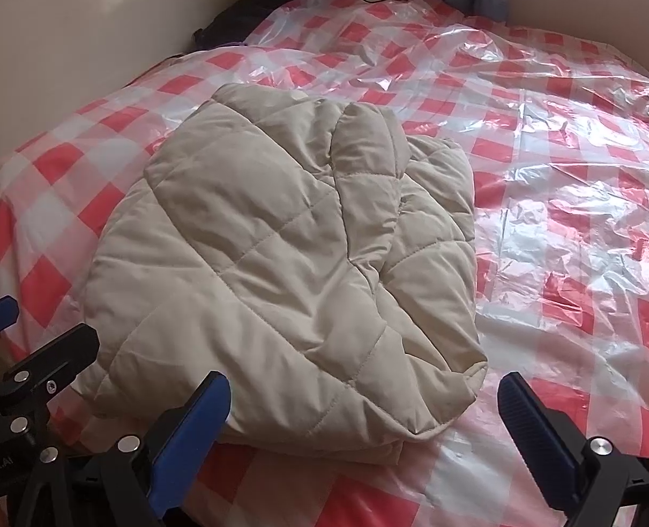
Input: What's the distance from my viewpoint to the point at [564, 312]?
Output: 0.233m
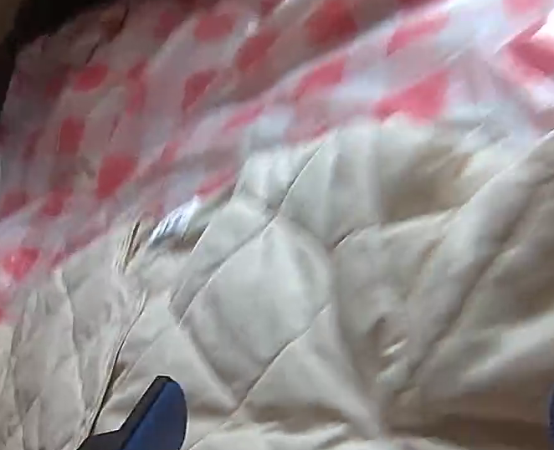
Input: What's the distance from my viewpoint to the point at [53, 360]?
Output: 0.419m
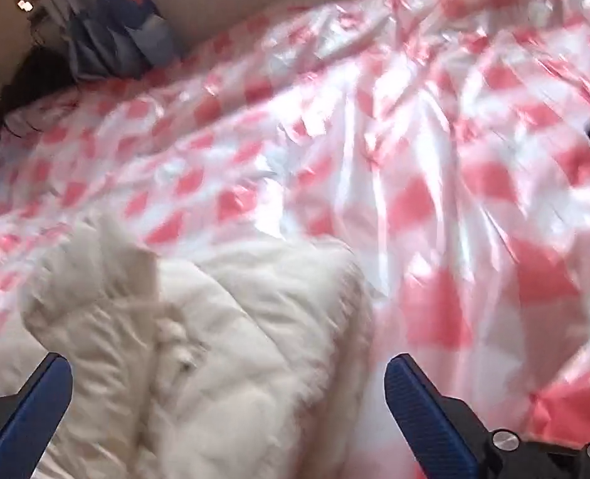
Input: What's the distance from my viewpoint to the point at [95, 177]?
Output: 0.774m
